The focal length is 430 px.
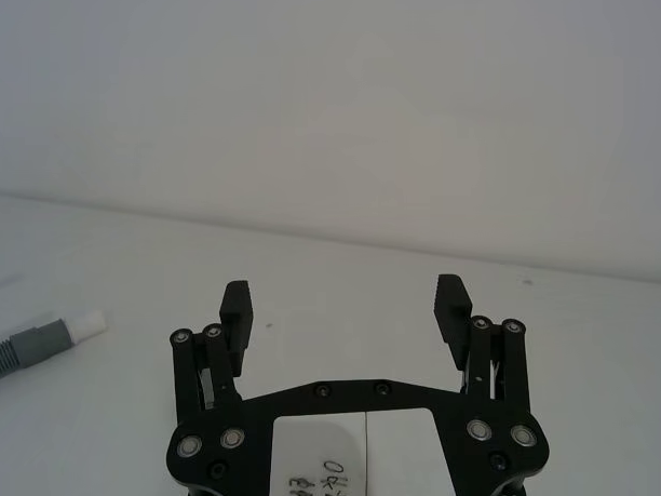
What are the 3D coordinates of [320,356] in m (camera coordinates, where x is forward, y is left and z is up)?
(0.341, 0.008, -0.087)

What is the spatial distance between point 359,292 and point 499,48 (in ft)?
0.828

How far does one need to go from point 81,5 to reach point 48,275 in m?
0.273

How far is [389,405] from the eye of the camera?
11.3cm

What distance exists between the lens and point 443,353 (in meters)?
0.350

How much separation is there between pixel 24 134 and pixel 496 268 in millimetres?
581

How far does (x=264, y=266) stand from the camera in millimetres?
434

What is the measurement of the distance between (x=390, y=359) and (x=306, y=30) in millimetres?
308

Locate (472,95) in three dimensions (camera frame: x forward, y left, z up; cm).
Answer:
(39.6, -13.3, 14.3)

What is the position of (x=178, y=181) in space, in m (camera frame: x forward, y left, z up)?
(0.518, 0.186, 0.082)

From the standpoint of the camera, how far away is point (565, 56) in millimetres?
363

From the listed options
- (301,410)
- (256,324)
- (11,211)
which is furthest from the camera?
(11,211)

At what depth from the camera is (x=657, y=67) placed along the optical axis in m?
0.354

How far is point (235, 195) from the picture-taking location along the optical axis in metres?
0.513

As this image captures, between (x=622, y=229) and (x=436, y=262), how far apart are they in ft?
0.622

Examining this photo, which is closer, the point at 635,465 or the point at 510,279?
the point at 635,465

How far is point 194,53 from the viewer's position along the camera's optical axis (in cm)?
43.1

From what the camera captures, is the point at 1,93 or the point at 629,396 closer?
the point at 629,396

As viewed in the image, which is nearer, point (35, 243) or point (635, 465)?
point (635, 465)

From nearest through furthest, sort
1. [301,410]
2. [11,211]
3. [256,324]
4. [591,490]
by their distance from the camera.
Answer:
[301,410], [591,490], [256,324], [11,211]

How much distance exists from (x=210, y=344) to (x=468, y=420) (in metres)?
0.084

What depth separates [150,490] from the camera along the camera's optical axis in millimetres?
251

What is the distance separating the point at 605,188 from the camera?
0.414 meters
